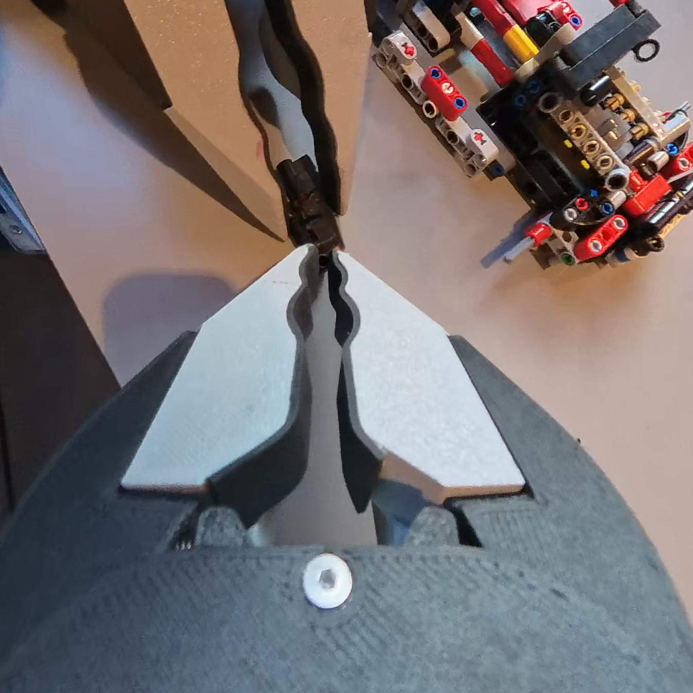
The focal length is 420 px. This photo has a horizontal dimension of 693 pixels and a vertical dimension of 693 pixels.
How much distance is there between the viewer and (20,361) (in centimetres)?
21.6

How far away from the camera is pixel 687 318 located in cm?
21.1

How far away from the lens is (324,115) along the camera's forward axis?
0.129 metres

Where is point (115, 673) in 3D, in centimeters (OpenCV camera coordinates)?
(-2.4, 3.3, 4.6)

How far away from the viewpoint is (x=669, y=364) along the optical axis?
0.206 meters

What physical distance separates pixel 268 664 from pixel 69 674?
2.0 centimetres

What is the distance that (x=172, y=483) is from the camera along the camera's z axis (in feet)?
0.218

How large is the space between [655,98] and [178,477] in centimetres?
29.1

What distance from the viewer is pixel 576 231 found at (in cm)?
17.7

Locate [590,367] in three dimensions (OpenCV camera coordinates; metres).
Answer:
(0.109, 0.007, 0.195)

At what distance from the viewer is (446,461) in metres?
0.072

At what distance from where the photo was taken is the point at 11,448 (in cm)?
21.3

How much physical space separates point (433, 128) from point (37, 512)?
19.6 centimetres

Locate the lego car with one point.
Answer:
(527, 58)
